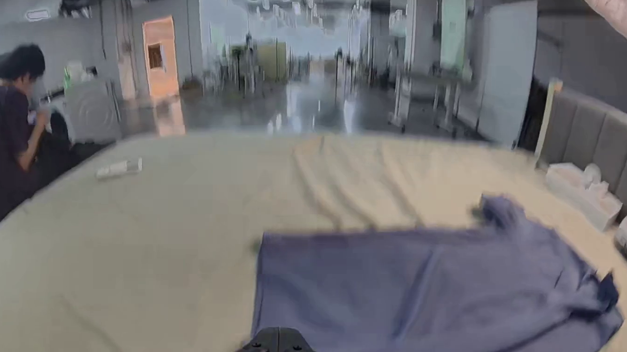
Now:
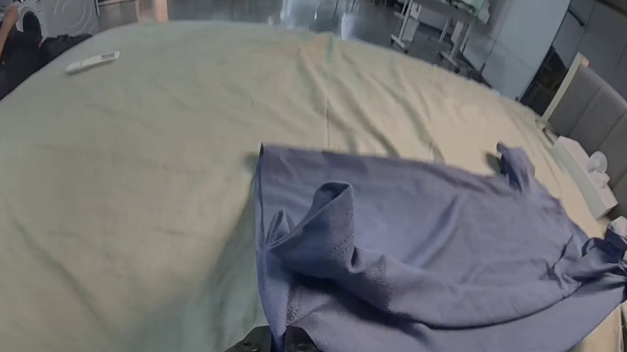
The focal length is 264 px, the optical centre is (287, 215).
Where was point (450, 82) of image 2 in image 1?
[435, 150]
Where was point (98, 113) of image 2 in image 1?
[128, 214]
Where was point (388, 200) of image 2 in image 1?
[370, 267]
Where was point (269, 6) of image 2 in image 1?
[274, 105]
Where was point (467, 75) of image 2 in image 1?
[463, 135]
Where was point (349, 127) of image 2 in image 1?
[335, 212]
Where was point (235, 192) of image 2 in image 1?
[241, 275]
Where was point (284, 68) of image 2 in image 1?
[281, 168]
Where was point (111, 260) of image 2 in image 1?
[142, 327]
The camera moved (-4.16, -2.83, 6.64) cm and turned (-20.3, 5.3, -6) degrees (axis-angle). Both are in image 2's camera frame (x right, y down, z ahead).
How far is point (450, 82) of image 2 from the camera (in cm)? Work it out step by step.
In image 1: (435, 150)
Lens distortion: too large to triangulate
Estimated depth ≈ 67.4 cm
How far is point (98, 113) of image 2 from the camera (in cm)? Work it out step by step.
In image 1: (128, 214)
Lens distortion: too large to triangulate
Estimated depth ≈ 36.4 cm
